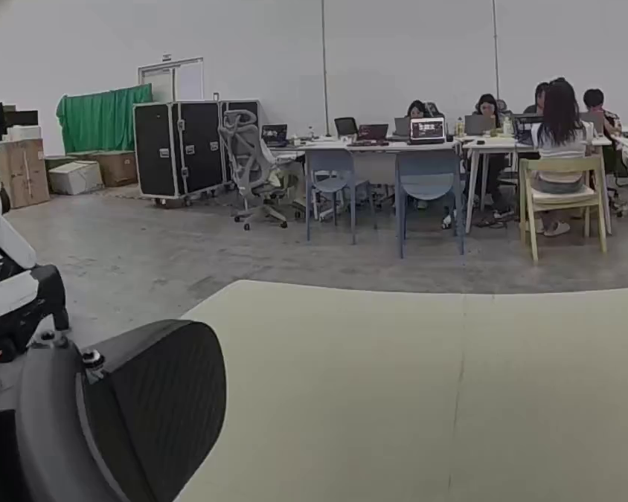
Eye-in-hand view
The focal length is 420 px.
Q: How far away from the viewer does the surface at x=180, y=292 sit in m? Tell me briefly.
A: 2.93 m.
Q: Say whether the surface at x=130, y=282 is located less than 5 m from the camera that shot this.
A: Yes.
Q: Give me the range from the camera to the surface at x=255, y=177. I need it in m. Tell me briefly.
A: 4.04 m from the camera.
Q: Is the surface at x=402, y=340 nearer than 0.6 m to the camera or not?
A: No.
Q: How much distance separates the camera from the surface at x=564, y=22 in m? Tell me briefly.
A: I'd estimate 4.21 m.
Q: Would the surface at x=400, y=189 be farther from the viewpoint than the surface at x=550, y=98?
A: Yes.
